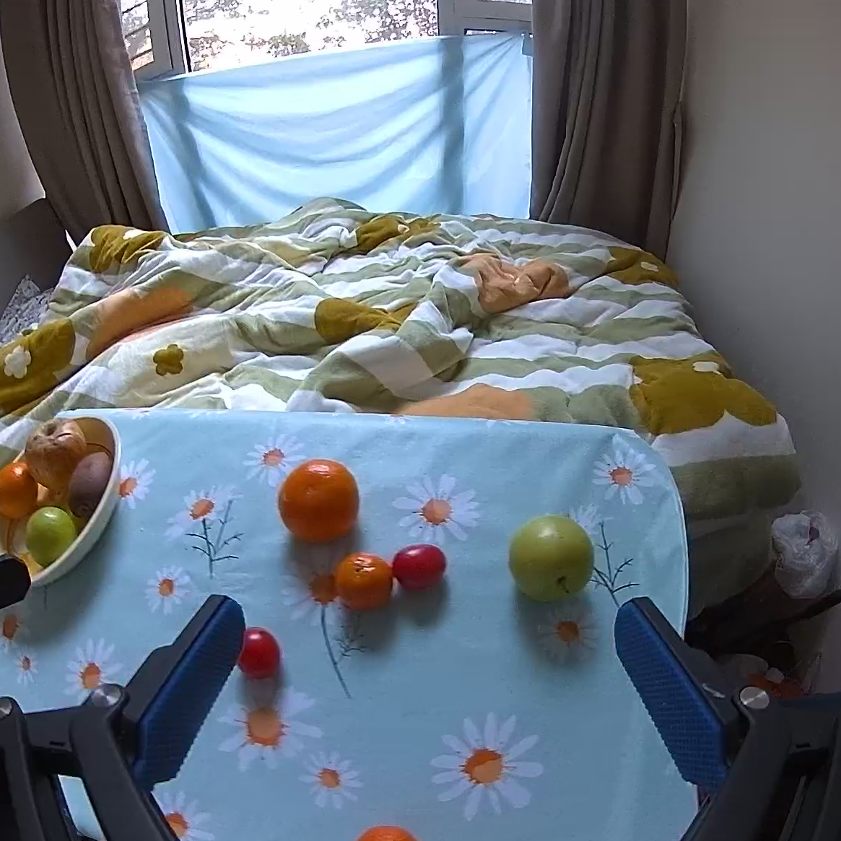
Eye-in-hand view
From the camera, which is not to the left of the other, the small orange fruit at 317,500 or the green apple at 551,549? The green apple
If the wrist rolled 180 degrees so the camera is upside down, would the green apple show up to the left or right of the small orange fruit at 317,500? Left
Which way should the white bag at 803,536 slide to reach the farther side edge of the photo, right or left? Left
